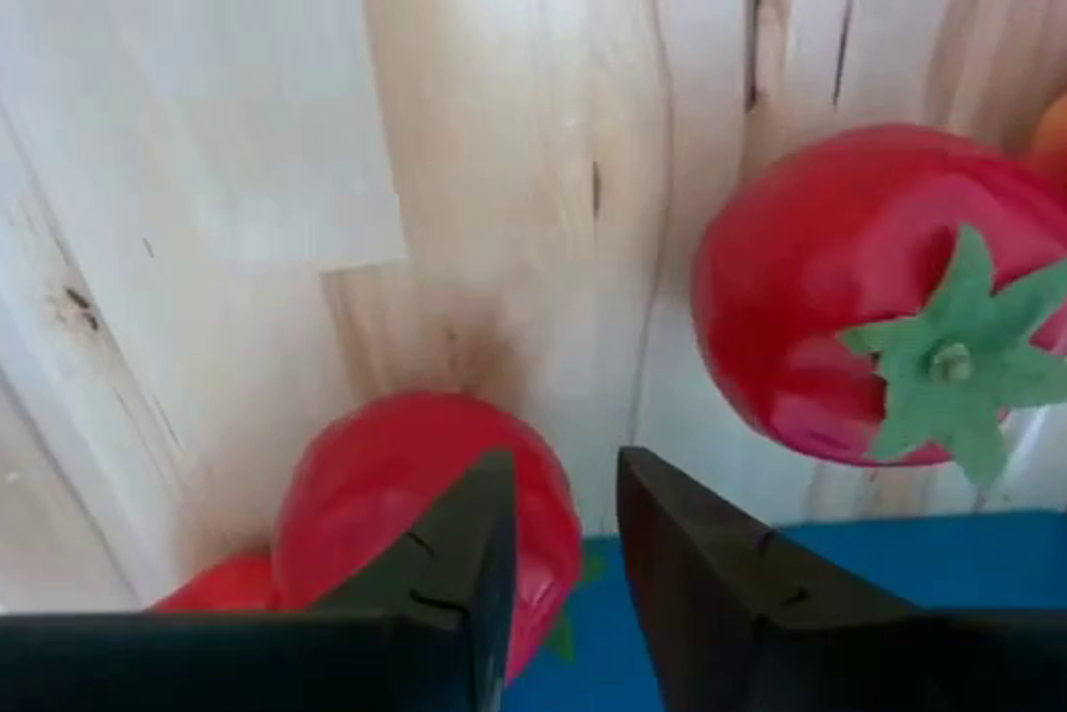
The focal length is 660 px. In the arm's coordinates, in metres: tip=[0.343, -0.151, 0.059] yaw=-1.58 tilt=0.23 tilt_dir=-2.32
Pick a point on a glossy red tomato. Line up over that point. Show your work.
Glossy red tomato: pixel (825, 251)
Spot straight below the gripper: (506, 319)
Gap right in the image ≈ 0.046 m
Gap up in the image ≈ 0.033 m
Image right, in the arm's axes = (cos(yaw), sin(yaw)) = (cos(-1.58), sin(-1.58)) = (-0.009, -1.000)
Image up, in the arm's axes = (-sin(yaw), cos(yaw)) = (1.000, -0.009)
Move = gap right × image right + gap up × image up = 0.046 × (-0.009, -1.000) + 0.033 × (1.000, -0.009) = (0.033, -0.046) m
Target = tip + move = (0.343, -0.151) + (0.033, -0.046) = (0.376, -0.197) m
Distance to move = √(0.033² + (-0.046)²) = 0.057 m
Lined up before moving (within 0.02 m)? 0.057 ≥ 0.02, so no
